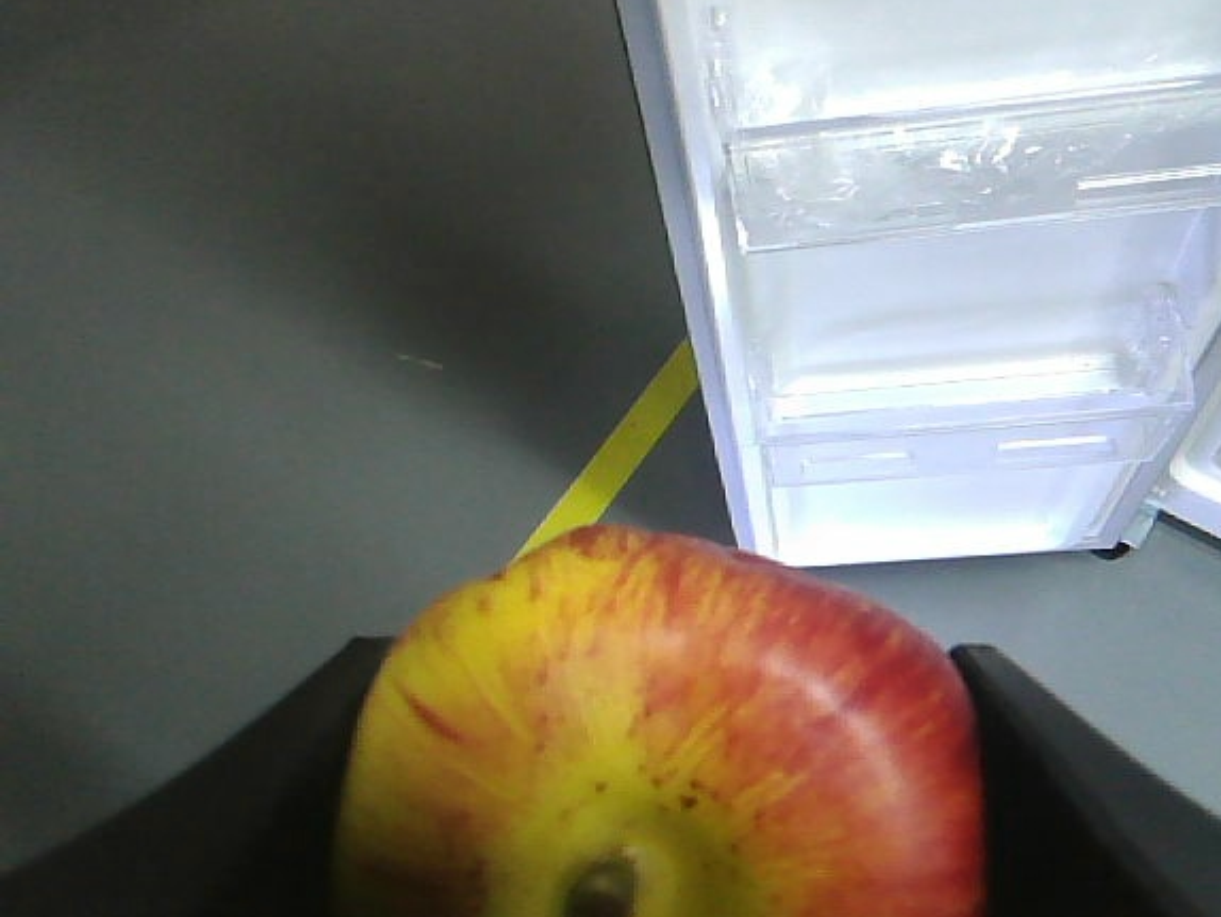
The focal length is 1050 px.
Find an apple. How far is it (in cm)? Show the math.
Position in the image: (660, 767)
Edges: (349, 762), (977, 762)
Size in the image = 977 − 349 = 628 px
True size ≈ 5.9 cm
Depth = focal length × true size / size in the image = 1050 × 5.9 / 628 = 9.9 cm
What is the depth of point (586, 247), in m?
1.438
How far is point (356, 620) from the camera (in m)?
1.220
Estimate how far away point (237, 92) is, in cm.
168.4
